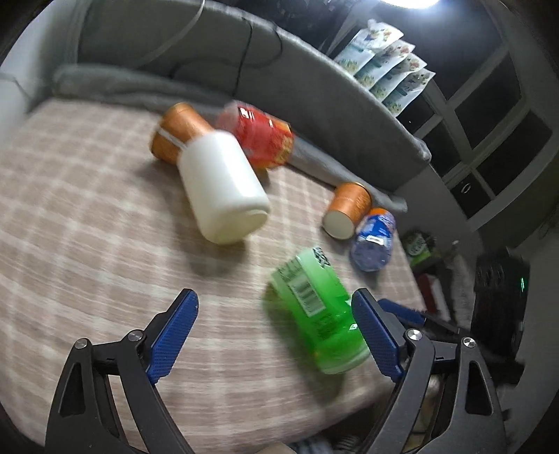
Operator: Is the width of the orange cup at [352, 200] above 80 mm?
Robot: No.
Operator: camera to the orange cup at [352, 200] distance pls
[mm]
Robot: Approximately 306 mm.
